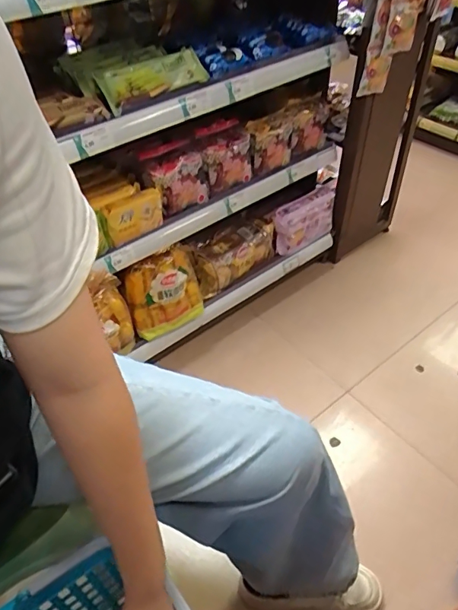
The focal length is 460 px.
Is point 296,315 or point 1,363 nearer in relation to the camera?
point 1,363

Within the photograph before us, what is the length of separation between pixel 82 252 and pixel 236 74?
2.464ft

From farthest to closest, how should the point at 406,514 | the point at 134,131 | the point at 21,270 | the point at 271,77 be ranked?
the point at 406,514 → the point at 271,77 → the point at 134,131 → the point at 21,270

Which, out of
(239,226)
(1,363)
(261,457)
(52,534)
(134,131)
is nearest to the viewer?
(1,363)

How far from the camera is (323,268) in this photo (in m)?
1.50

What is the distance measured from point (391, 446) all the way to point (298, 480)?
64.3cm

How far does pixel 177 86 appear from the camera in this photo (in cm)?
87.1

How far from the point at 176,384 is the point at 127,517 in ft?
0.58

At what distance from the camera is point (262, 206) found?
1332mm

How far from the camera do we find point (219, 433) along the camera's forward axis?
1.693 feet

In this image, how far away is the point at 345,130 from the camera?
4.083ft

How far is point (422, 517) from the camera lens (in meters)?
1.02

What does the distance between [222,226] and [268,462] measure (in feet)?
2.87

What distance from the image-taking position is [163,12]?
1.05 m

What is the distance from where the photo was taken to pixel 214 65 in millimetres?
916

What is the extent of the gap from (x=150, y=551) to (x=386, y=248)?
1446 mm

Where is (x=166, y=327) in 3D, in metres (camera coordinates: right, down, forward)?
(-0.155, 0.055, 1.124)

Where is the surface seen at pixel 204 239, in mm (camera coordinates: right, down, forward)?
(-69, -183, 1266)

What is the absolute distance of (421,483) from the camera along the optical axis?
3.391 ft

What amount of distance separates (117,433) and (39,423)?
0.18 m

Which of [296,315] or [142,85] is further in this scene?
[296,315]

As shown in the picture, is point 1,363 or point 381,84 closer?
point 1,363

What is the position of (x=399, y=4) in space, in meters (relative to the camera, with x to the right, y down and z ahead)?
(0.383, -0.679, 1.029)
